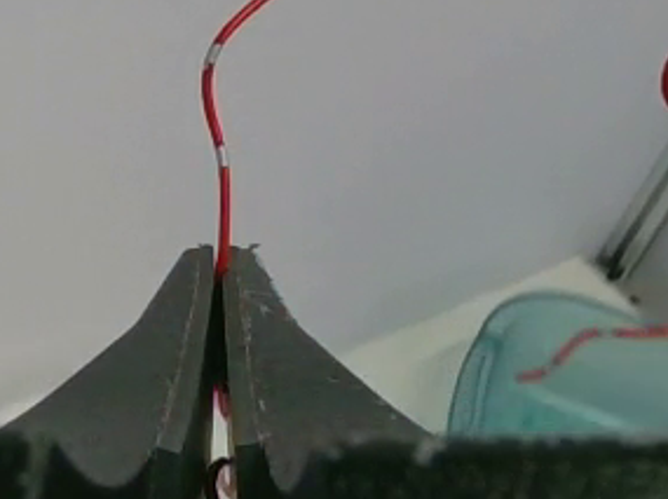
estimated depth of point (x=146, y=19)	36 centimeters
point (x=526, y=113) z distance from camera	62 centimeters
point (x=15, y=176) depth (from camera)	38 centimeters
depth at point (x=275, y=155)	48 centimeters
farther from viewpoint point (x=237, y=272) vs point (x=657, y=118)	point (x=657, y=118)
